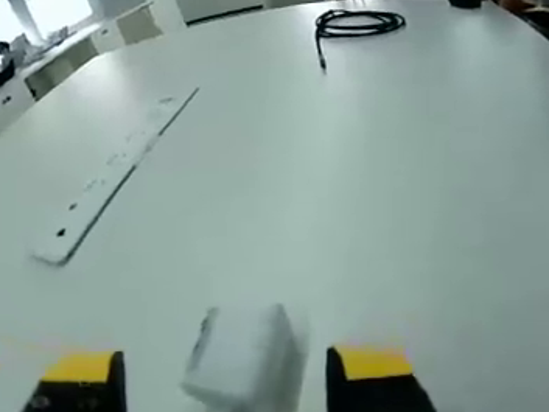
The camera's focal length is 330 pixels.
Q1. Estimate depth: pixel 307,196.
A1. approx. 0.227m

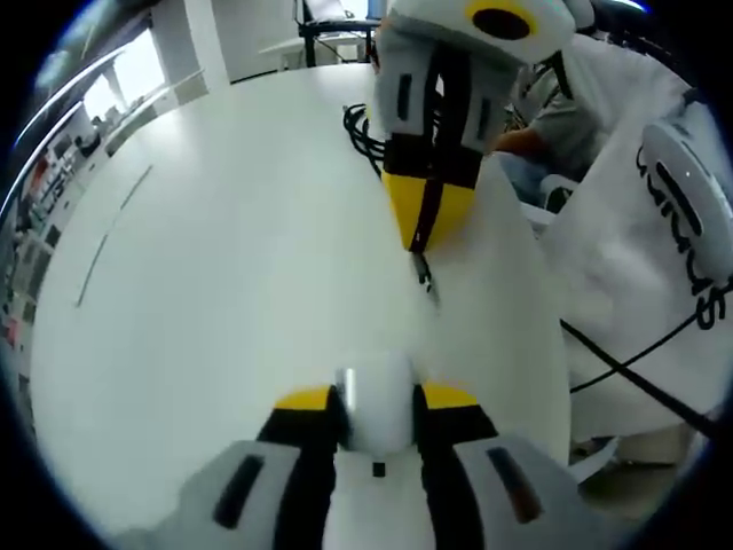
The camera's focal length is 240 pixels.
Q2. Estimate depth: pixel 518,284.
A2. approx. 0.156m

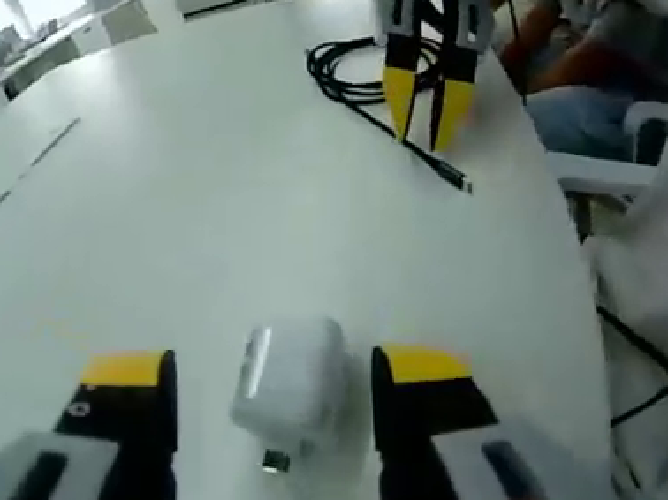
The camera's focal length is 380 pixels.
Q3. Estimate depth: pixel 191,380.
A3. approx. 0.170m

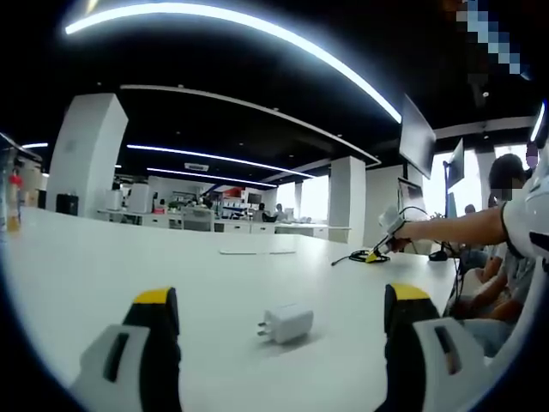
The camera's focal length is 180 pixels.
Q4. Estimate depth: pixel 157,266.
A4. approx. 0.337m

